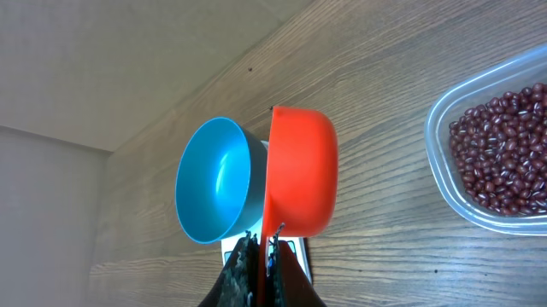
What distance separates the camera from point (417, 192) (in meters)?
0.286

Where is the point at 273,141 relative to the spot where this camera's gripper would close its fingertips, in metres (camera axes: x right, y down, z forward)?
(0.001, -0.039, 0.013)

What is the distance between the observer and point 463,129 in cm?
23.2

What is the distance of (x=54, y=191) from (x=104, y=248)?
0.787 ft

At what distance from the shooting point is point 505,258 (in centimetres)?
22.9

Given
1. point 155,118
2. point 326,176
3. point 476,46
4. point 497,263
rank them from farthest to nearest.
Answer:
point 155,118
point 476,46
point 497,263
point 326,176

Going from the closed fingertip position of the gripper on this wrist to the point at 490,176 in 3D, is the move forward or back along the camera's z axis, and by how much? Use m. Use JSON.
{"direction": "forward", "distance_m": 0.117}

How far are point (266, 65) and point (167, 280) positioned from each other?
47.2 centimetres

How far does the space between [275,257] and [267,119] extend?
39.8 cm

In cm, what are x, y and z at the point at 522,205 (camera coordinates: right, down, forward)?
(18.1, 3.9, 19.8)

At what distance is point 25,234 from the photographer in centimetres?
78.3

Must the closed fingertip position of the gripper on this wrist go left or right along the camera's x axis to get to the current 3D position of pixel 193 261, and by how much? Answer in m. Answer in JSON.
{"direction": "left", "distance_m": 0.146}

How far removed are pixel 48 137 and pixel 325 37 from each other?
35.59 inches

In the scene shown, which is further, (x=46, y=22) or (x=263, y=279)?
(x=46, y=22)

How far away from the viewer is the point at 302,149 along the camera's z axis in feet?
0.342

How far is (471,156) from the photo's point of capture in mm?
223

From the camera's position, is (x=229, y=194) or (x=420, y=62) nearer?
(x=420, y=62)

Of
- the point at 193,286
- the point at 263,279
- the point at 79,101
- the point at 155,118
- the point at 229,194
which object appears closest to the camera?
the point at 263,279

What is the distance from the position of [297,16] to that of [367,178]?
0.310m

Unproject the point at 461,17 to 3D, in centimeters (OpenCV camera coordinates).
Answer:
(20.4, -14.5, 29.4)

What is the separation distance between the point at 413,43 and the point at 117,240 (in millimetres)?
846

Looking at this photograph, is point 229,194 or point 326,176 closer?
point 326,176

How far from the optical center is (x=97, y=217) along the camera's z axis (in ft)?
3.055

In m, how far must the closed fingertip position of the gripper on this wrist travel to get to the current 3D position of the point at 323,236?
0.272

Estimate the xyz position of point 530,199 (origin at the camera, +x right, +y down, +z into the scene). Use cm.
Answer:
(18.4, 3.4, 19.5)

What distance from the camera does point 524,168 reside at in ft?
0.655

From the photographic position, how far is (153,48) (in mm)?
524
